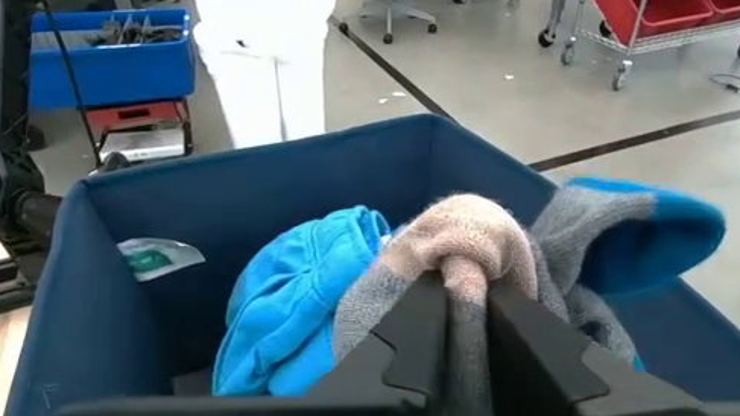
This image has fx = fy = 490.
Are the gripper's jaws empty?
No, they're holding fabric.

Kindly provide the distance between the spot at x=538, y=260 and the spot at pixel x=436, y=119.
Approx. 0.3 m

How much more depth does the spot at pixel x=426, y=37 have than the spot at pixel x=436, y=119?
Approx. 3.0 m

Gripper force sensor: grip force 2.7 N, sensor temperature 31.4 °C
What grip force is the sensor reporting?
2.7 N

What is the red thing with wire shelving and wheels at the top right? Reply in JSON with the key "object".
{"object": "a wheeled wire cart holding red bins"}

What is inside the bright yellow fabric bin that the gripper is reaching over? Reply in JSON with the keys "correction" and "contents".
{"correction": "The fabric bin is dark blue, not yellow", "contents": "cloth items"}

